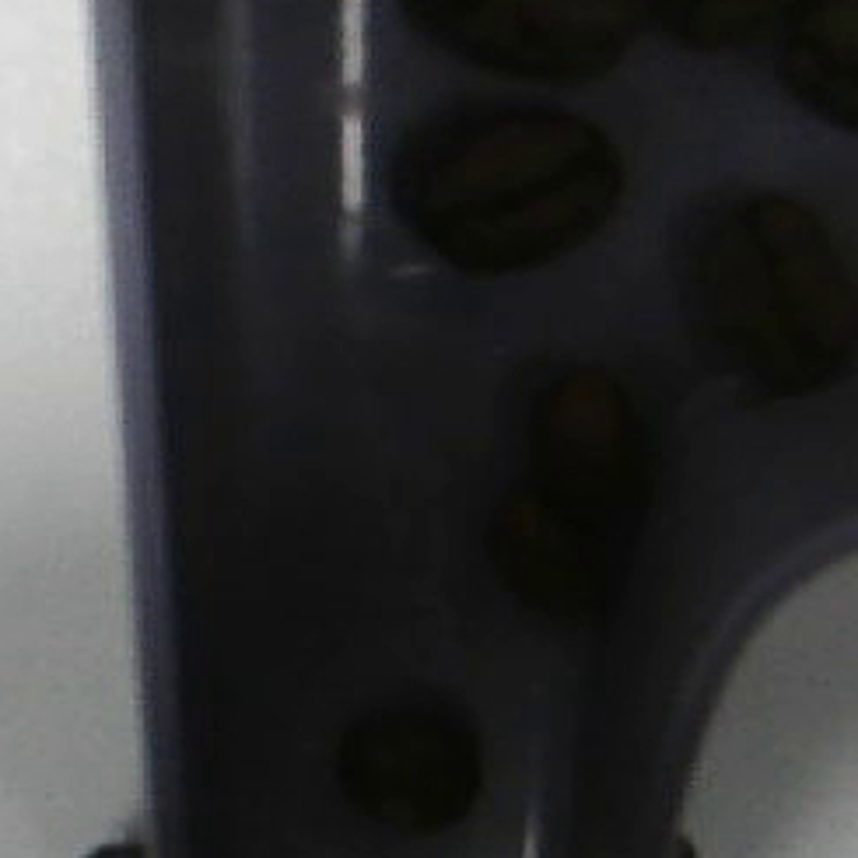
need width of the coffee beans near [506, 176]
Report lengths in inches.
The breadth of the coffee beans near [506, 176] is about 0.4 inches.
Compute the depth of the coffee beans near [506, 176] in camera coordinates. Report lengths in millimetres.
Seen from the camera, the coffee beans near [506, 176] lies at a depth of 112 millimetres.
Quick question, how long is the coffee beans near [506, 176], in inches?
The estimate for the length of the coffee beans near [506, 176] is 0.6 inches.
